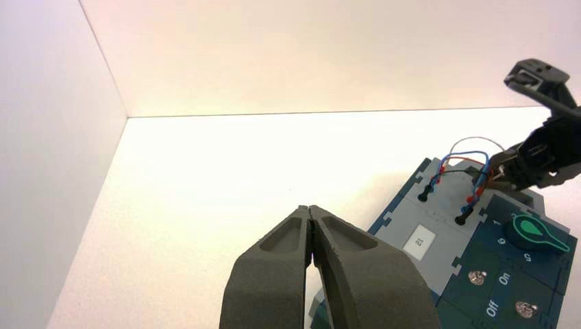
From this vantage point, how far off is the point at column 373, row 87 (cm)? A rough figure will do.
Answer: Approx. 65 centimeters.
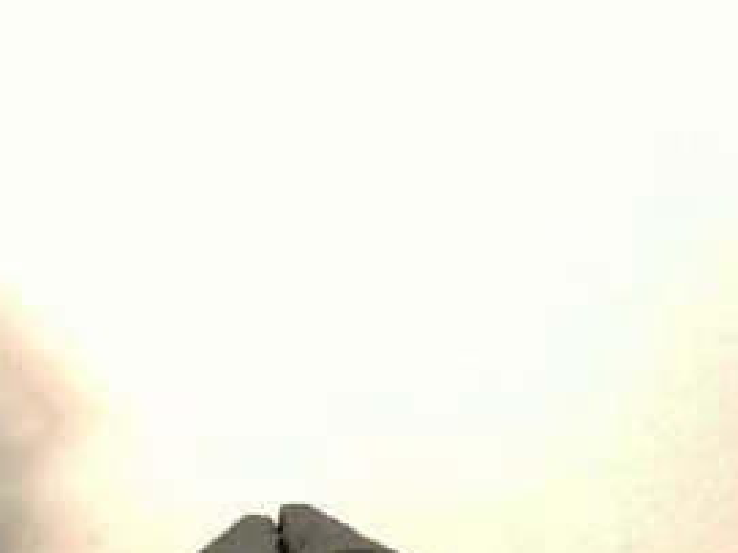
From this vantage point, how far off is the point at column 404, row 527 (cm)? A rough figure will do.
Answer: Approx. 46 centimeters.
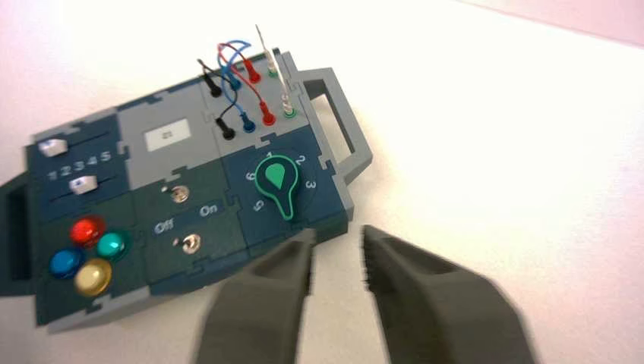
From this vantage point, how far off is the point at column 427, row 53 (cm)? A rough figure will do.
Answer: Approx. 46 centimeters.
